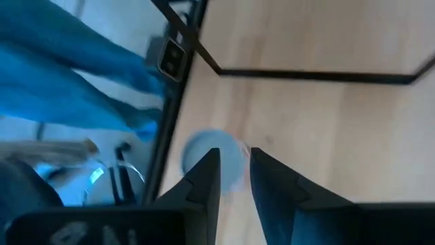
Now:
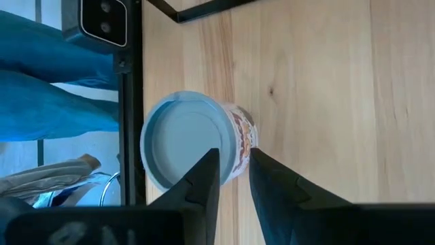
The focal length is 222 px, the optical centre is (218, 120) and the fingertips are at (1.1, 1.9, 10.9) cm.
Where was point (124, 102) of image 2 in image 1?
[164, 121]
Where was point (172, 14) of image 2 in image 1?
[216, 69]
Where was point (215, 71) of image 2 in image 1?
[236, 116]
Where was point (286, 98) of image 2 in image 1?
[278, 145]
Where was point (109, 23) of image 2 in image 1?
[173, 64]
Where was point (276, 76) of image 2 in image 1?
[275, 129]
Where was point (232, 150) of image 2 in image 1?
[236, 171]
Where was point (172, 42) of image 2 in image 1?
[210, 87]
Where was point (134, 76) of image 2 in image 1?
[176, 102]
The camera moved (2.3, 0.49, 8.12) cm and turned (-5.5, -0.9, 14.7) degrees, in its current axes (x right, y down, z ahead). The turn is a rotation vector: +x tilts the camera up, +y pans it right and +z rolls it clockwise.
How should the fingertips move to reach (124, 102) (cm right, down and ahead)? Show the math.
In image 1: (164, 121)
Lens distortion: small
Without the rotation = (164, 121) rotated by (5.5, 0.9, -14.7) degrees = (167, 113)
Disparity in x = 167 - 124 = 43 px
Pixels from centre = 167 - 218 = -51 px
Depth = (focal length * move right - pixels from centre * move ahead) / disparity = (222 * 2.3 - (-51) * 8.12) / 43 = (510.6 - (-414.12)) / 43 = 924.72 / 43 = 21.5 cm
Right of the camera = (x - centre x) * depth / focal length = (124 - 218) * 21.5 / 222 = -9.1 cm
Down from the camera = (y - centre y) * depth / focal length = (102 - 120) * 21.5 / 222 = -1.7 cm
From the fingertips = (right, down, depth) - fingertips = (-9.1, -1.7, 21.5) - (1.1, 1.9, 10.9) = (-10.2, -3.6, 10.6) cm
Between the fingers? no
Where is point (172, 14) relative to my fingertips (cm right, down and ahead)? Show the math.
In image 1: (216, 69)
Lens distortion: small
Without the rotation = (216, 69) rotated by (5.5, 0.9, -14.7) degrees = (203, 48)
Disparity in y = 48 - 14 = 34 px
Pixels from centre = 48 - 120 = -72 px
Depth = (focal length * move down - pixels from centre * move ahead) / disparity = (222 * 0.49 - (-72) * 8.12) / 34 = (108.78 - (-584.64)) / 34 = 693.42 / 34 = 20.4 cm
Right of the camera = (x - centre x) * depth / focal length = (172 - 218) * 20.4 / 222 = -4.2 cm
Down from the camera = (y - centre y) * depth / focal length = (14 - 120) * 20.4 / 222 = -9.7 cm
From the fingertips = (right, down, depth) - fingertips = (-4.2, -9.7, 20.4) - (1.1, 1.9, 10.9) = (-5.3, -11.6, 9.5) cm
Between the fingers? no
